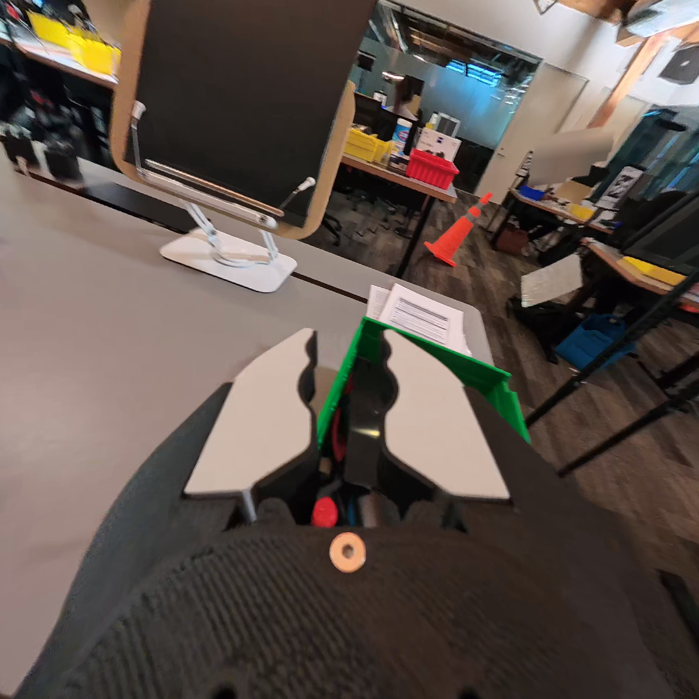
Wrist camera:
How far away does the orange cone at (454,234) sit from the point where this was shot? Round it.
It's 2.9 m away.

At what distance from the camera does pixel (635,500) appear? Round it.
Depth: 1.4 m.

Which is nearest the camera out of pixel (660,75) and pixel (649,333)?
Pixel (649,333).

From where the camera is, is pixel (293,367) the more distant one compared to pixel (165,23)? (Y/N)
N

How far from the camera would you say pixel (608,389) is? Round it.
Roughly 2.1 m.

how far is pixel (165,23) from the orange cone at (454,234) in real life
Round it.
Looks like 2.9 m.

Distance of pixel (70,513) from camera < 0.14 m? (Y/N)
N

